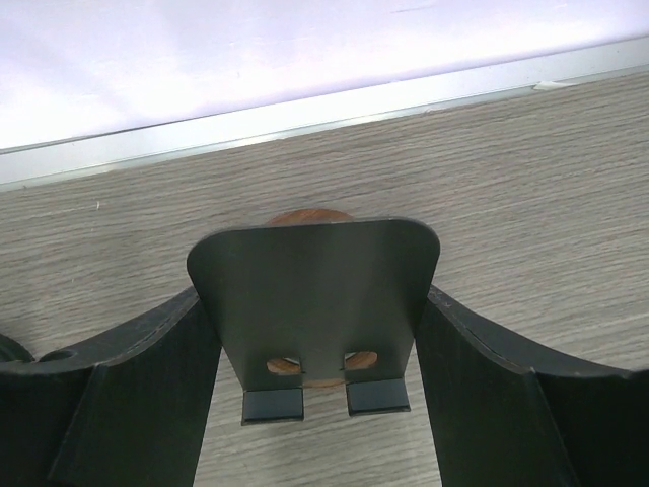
### Please tell me the depth of the spot at (238, 391) as seen from the camera.
1: 53 centimetres
2: 33 centimetres
3: 13 centimetres
4: 21 centimetres
4

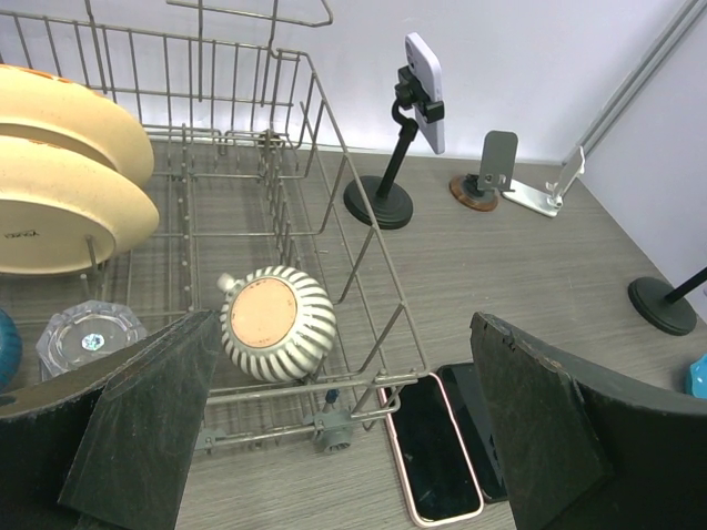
### Please tell me the depth of the spot at (431, 260) as seen from the camera.
1: 127 centimetres
2: 64 centimetres
3: 253 centimetres
4: 32 centimetres
2

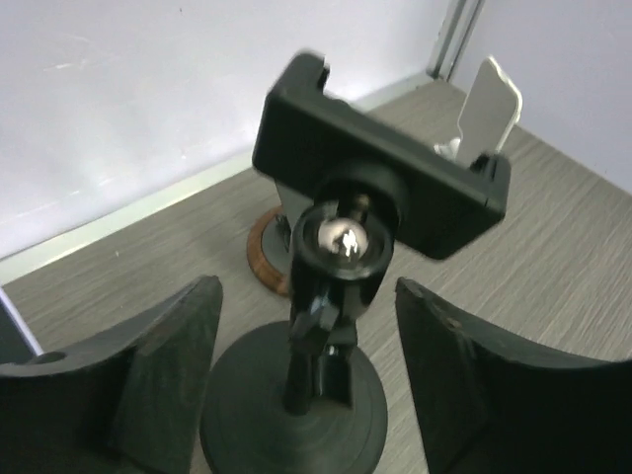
### Please tell me the depth of the spot at (361, 177) as seen from the camera.
1: 10 centimetres
2: 2 centimetres
3: 5 centimetres
4: 3 centimetres
1

